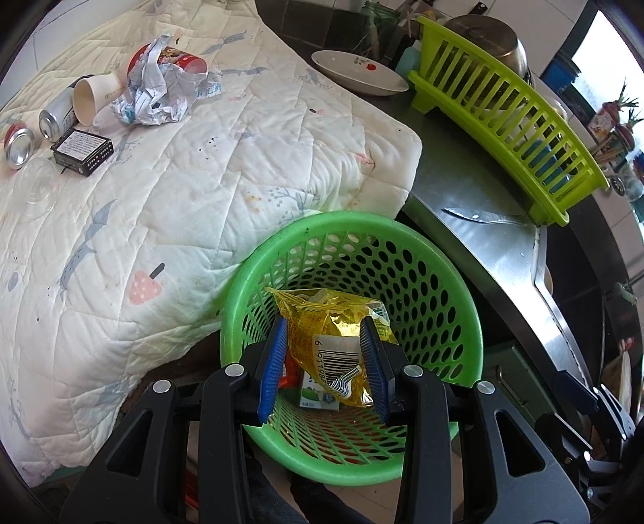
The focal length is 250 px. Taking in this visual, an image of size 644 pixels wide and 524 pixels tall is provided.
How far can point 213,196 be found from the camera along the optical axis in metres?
0.183

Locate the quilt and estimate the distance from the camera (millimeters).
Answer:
(201, 169), 192 millimeters

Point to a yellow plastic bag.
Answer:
(322, 319)

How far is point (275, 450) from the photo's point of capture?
14.7 cm

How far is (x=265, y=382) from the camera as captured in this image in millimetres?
76

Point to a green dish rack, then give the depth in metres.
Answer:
(503,113), 0.264 metres

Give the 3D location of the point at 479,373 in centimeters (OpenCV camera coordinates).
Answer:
(17.1, 12.4, 21.3)

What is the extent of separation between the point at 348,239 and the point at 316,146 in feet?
0.357

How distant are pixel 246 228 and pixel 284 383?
272mm

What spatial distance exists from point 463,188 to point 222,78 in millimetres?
380

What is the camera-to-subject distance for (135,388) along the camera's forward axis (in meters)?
0.185

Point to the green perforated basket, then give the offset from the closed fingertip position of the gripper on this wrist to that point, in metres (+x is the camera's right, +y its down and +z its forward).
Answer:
[354,220], offset (0.033, -0.077, 0.129)

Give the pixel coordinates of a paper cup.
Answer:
(95, 99)

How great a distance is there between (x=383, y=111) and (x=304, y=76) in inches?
5.36

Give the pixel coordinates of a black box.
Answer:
[83,151]

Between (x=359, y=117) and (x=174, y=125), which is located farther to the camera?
(x=359, y=117)

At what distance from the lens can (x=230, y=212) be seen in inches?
7.20

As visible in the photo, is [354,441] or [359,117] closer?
[354,441]

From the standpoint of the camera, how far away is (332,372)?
5.04 inches

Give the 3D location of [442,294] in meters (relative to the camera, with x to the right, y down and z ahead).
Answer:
(0.143, 0.041, 0.277)

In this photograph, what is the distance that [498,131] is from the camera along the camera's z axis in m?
0.296

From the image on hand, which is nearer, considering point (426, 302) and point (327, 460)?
point (327, 460)

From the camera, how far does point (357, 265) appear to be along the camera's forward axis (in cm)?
32.8
